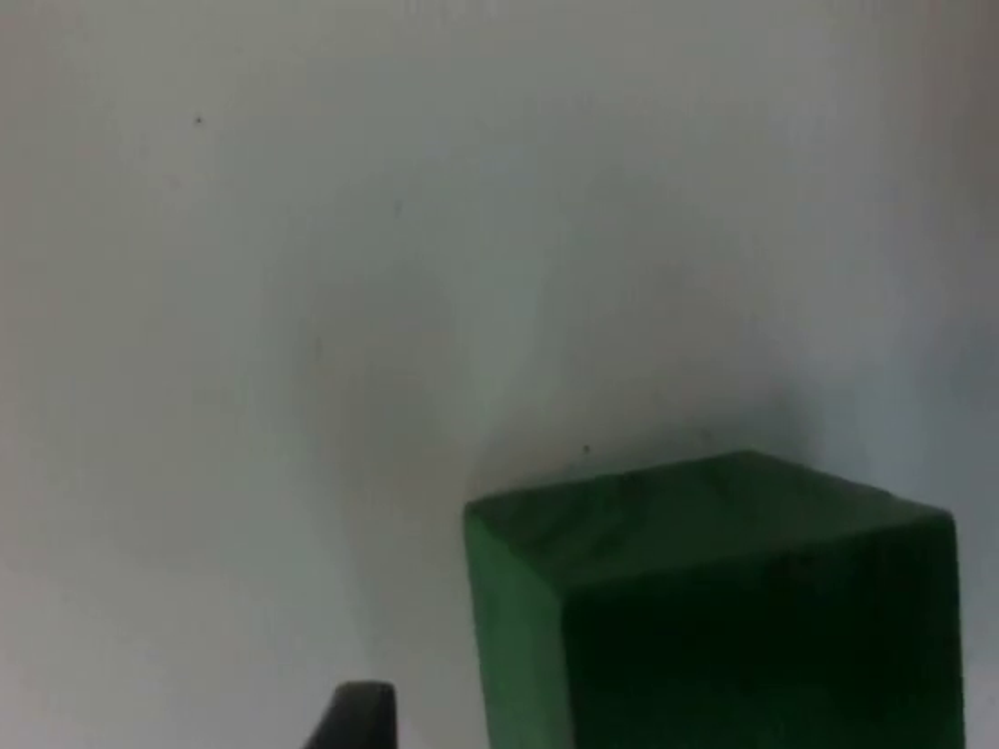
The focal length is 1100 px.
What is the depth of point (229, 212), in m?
0.16
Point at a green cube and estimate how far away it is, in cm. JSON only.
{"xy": [720, 636], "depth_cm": 12.7}
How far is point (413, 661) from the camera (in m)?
0.17
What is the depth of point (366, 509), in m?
0.17
